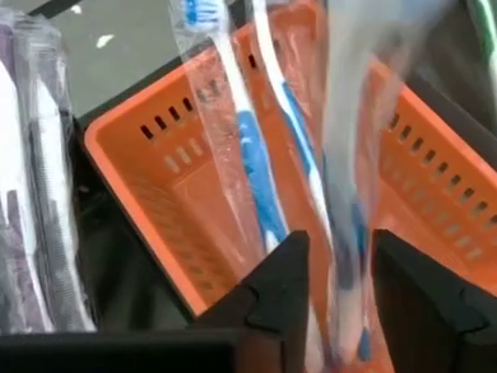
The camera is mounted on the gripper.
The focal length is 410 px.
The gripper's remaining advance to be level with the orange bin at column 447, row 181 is 5.9 centimetres.
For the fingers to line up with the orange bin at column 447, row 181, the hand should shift 5.0 centimetres to the right.
